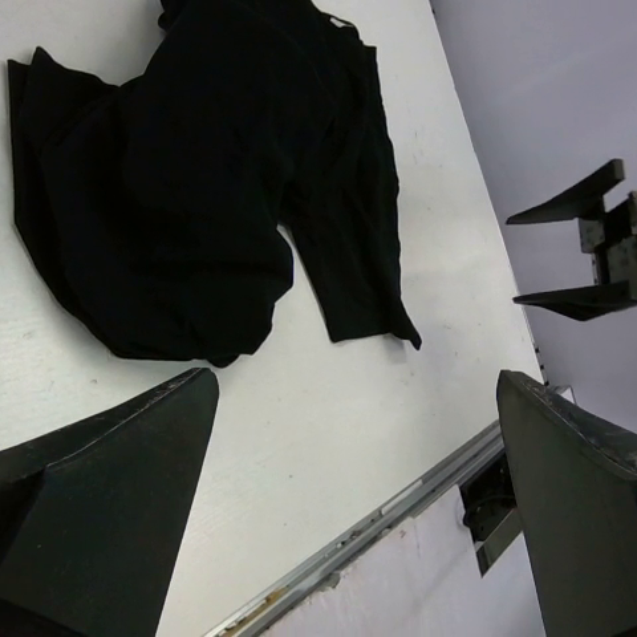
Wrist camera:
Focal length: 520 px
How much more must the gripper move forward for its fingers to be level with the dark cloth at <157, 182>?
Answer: ~0.212 m
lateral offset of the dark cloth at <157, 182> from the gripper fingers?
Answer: 0.141 m to the left
